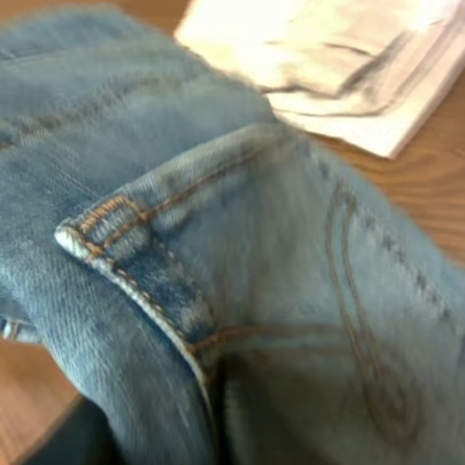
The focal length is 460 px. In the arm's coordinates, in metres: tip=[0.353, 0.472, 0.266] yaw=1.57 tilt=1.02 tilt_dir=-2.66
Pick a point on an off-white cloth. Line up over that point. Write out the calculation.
Off-white cloth: pixel (351, 34)
Where the gripper would land: (435, 403)
Gap right in the image ≈ 0.002 m
Gap up in the image ≈ 0.290 m
Image right, in the arm's axes = (cos(yaw), sin(yaw)) = (cos(1.57), sin(1.57)) = (0.001, 1.000)
Image up, in the arm's axes = (-sin(yaw), cos(yaw)) = (-1.000, 0.001)
Move = gap right · image right + gap up · image up = 0.002 · (0.001, 1.000) + 0.290 · (-1.000, 0.001) = (-0.290, 0.002) m
Target = tip + move = (0.353, 0.472) + (-0.290, 0.002) = (0.063, 0.474) m
Length of the move = √((-0.290)² + 0.002²) = 0.290 m
Lined up before moving (within 0.02 m)? 0.290 ≥ 0.02, so no
